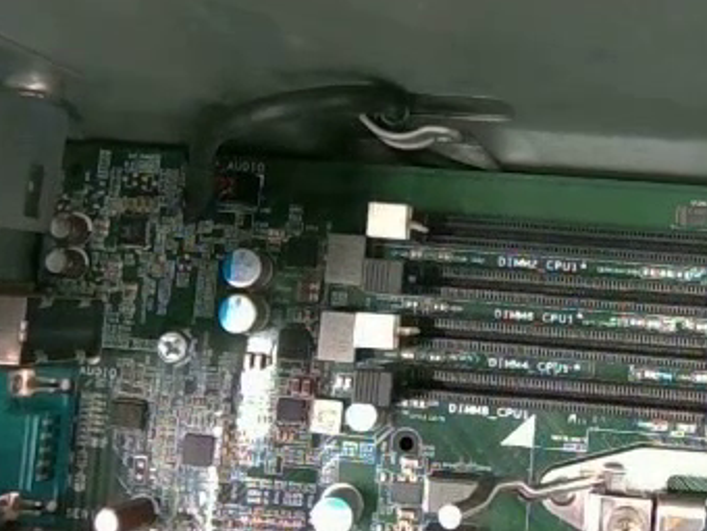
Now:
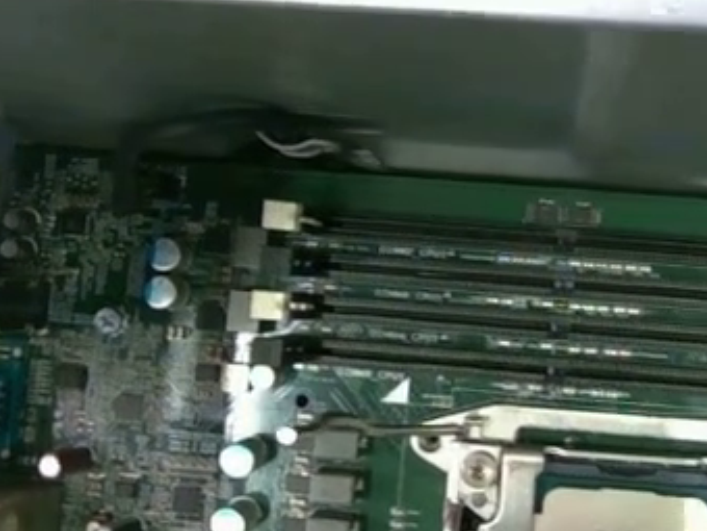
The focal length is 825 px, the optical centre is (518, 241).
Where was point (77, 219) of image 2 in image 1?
[136, 226]
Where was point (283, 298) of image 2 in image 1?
[389, 320]
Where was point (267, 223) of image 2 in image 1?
[371, 230]
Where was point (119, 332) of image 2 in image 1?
[186, 360]
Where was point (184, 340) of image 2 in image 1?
[263, 370]
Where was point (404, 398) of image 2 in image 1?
[529, 441]
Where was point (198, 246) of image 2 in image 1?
[280, 258]
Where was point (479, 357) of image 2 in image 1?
[620, 391]
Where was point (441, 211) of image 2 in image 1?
[572, 214]
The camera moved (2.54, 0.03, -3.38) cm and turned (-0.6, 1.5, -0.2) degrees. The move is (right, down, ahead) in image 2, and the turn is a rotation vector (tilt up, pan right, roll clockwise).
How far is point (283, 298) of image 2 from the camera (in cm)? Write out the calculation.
Same point in image 1: (389, 320)
Lens distortion: small
With the camera's turn undone = (389, 320) rotated by (0.6, -1.5, 0.2) degrees = (367, 311)
Shift in x = 367 - 283 = 84 px
Pixels from centre = 367 - 518 = -151 px
Depth = (focal length · move right - pixels from centre · move ahead) / shift = (825 · 2.54 - (-151) · (-3.38)) / 84 = (2095.5 - 510.38) / 84 = 1585.12 / 84 = 18.9 cm
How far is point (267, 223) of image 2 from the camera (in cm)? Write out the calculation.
Same point in image 1: (371, 230)
Lens distortion: small
With the camera's turn undone = (371, 230) rotated by (0.6, -1.5, 0.2) degrees = (349, 221)
Shift in x = 349 - 267 = 82 px
Pixels from centre = 349 - 518 = -169 px
Depth = (focal length · move right - pixels from centre · move ahead) / shift = (825 · 2.54 - (-169) · (-3.38)) / 82 = (2095.5 - 571.22) / 82 = 1524.28 / 82 = 18.6 cm
